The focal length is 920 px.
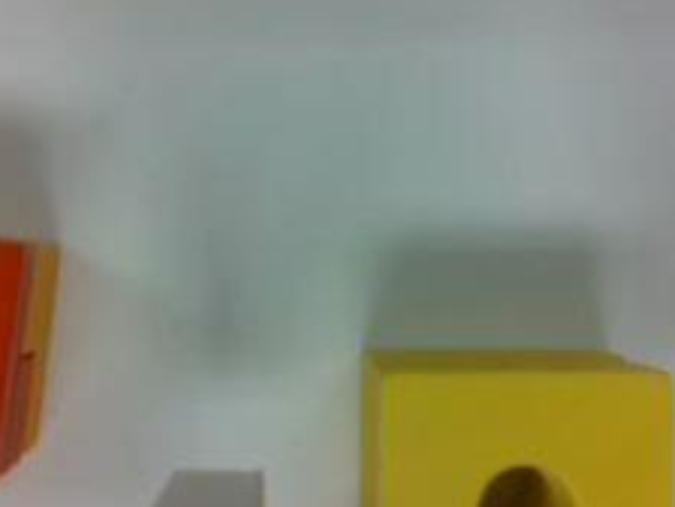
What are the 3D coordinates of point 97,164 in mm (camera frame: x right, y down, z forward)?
(-47, -18, 181)

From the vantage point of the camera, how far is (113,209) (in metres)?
0.181

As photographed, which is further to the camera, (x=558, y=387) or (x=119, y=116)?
(x=119, y=116)

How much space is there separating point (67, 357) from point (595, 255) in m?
0.108

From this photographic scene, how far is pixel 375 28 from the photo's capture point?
0.186 m

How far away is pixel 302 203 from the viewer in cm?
18.5

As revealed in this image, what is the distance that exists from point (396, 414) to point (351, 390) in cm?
3.0

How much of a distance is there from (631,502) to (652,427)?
0.013 m

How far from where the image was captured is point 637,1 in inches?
7.50

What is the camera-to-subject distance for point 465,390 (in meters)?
0.157

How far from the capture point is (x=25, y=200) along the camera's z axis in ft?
0.591

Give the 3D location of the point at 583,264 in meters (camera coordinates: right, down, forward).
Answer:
(0.050, 0.002, 0.190)

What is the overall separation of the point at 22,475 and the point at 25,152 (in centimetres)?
6.3

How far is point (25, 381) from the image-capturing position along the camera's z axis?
16.5 cm

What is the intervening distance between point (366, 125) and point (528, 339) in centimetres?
5.4

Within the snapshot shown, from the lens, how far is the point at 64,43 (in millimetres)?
181

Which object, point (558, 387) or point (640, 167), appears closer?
point (558, 387)

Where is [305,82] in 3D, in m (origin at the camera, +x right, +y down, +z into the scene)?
(-0.006, -0.034, 0.185)

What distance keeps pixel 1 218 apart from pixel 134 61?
0.040 m

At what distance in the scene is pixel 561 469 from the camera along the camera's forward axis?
15.8cm
